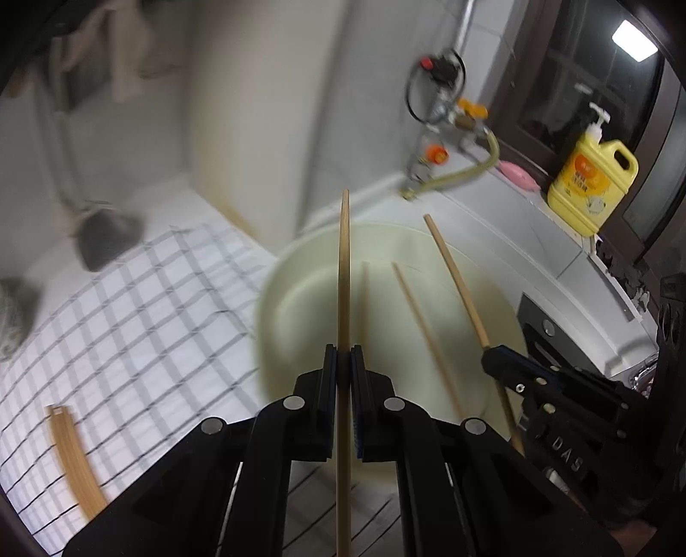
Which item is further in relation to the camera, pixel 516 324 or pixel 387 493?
pixel 516 324

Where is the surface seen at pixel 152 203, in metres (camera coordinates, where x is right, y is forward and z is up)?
(-0.339, 0.363, 0.148)

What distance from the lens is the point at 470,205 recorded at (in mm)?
468

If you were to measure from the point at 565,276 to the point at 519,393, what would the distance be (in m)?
0.449

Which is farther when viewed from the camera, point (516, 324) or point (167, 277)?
point (167, 277)

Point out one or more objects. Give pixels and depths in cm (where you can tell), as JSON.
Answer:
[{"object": "pink soap dish", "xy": [519, 176], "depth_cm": 39.6}, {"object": "wooden chopstick", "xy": [344, 266], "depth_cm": 15.5}, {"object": "checked cloth", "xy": [129, 309], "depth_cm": 25.1}, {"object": "yellow soap bottle", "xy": [592, 180]}, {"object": "tap hose", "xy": [463, 172], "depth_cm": 39.8}, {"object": "cream basin", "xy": [300, 274], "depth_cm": 29.1}]

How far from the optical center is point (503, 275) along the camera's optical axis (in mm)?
438

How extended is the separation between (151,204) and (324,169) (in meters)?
0.324

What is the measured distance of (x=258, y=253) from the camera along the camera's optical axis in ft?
1.147

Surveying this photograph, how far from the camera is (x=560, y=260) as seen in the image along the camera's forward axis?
38.5 centimetres

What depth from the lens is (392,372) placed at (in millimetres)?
259

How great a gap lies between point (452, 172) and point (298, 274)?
0.374 m

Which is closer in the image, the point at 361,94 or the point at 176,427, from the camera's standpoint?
the point at 176,427

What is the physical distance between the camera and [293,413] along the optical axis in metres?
0.072

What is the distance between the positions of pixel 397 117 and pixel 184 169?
0.377 m

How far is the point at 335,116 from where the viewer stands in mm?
245

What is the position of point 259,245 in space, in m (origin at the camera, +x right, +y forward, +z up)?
(-0.119, 0.358, 0.059)

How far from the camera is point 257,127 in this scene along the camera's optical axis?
23.7 centimetres
